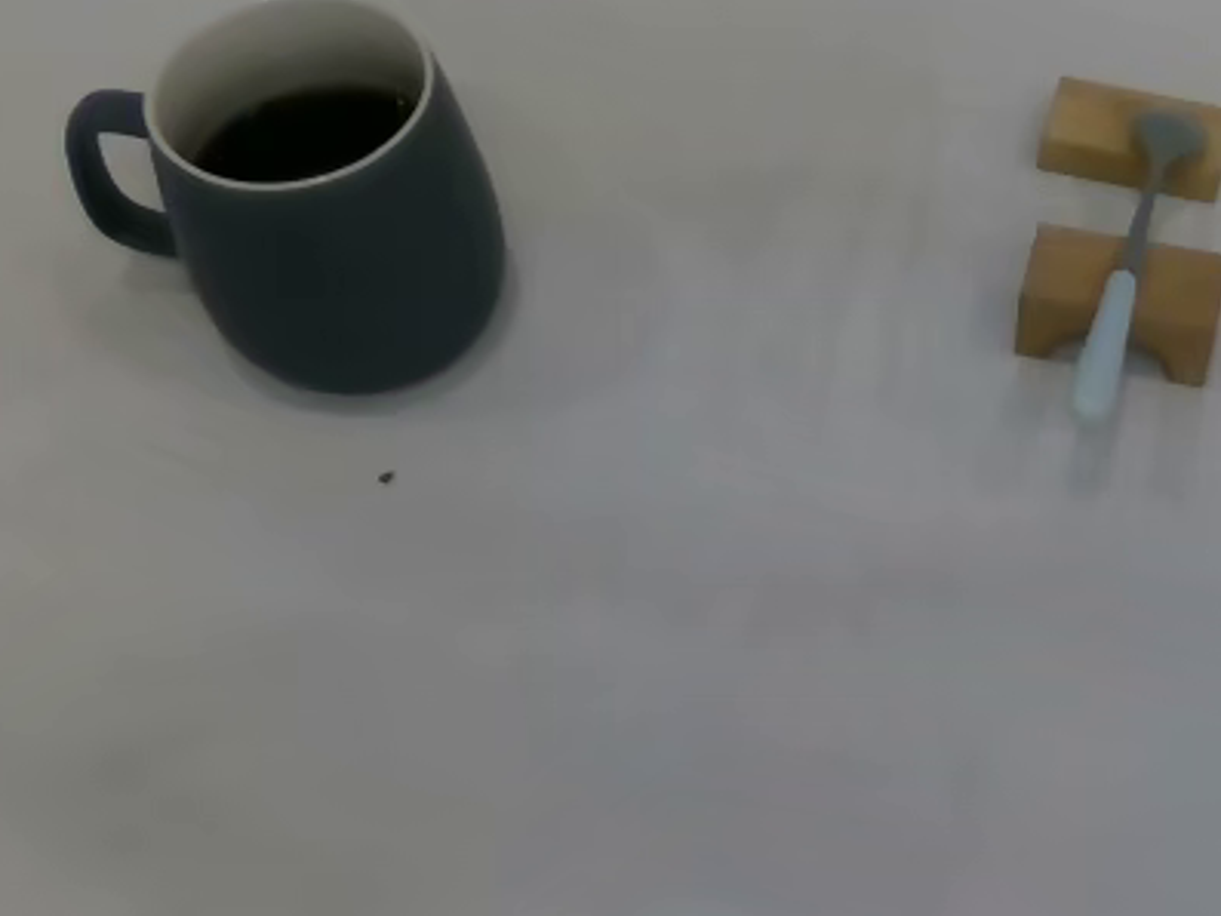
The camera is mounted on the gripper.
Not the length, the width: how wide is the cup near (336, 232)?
9.1 cm
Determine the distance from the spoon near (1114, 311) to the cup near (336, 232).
22.1 cm
